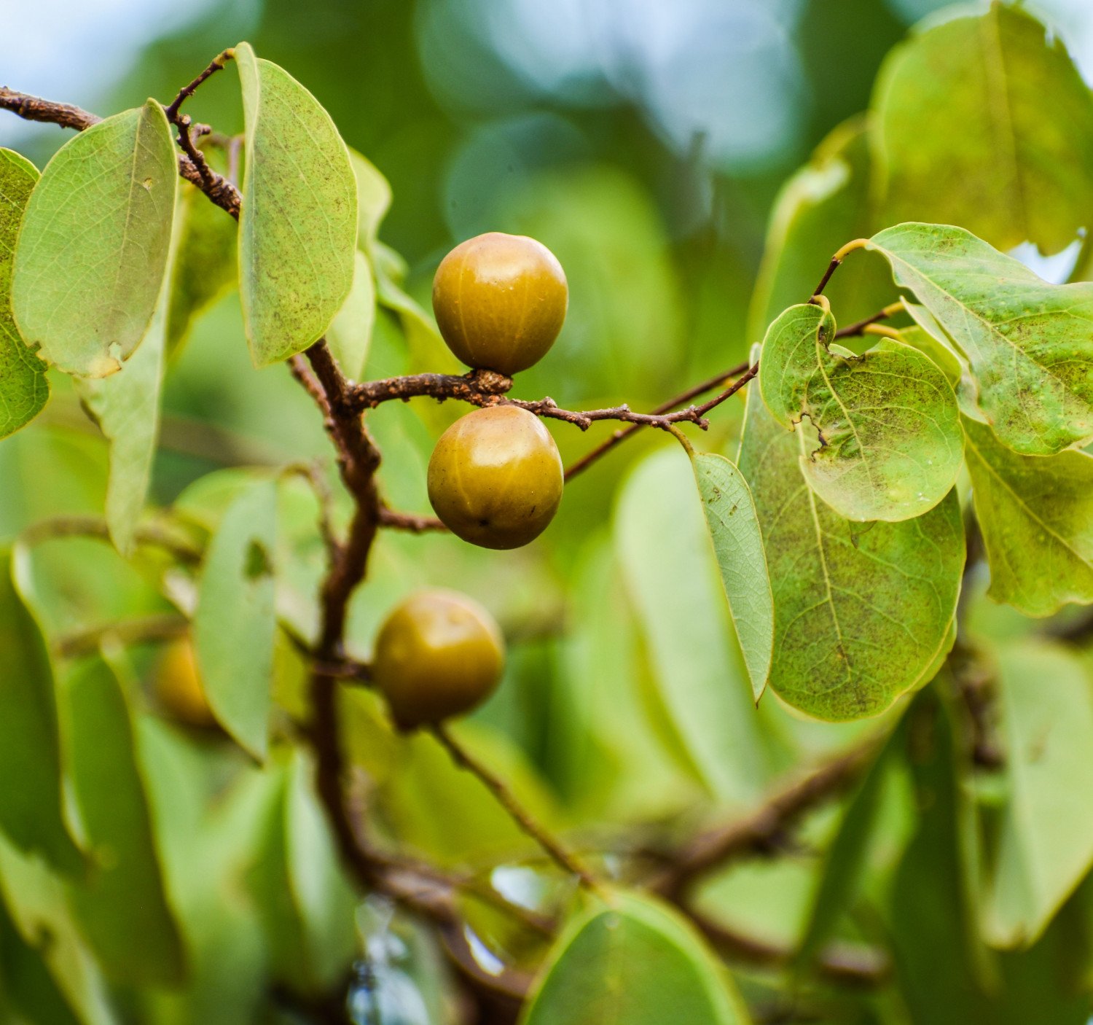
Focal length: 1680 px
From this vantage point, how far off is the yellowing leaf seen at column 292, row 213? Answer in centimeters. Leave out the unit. 26.8
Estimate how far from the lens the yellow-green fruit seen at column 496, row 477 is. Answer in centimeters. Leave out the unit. 27.2
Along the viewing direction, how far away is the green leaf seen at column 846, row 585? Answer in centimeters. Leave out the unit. 29.0
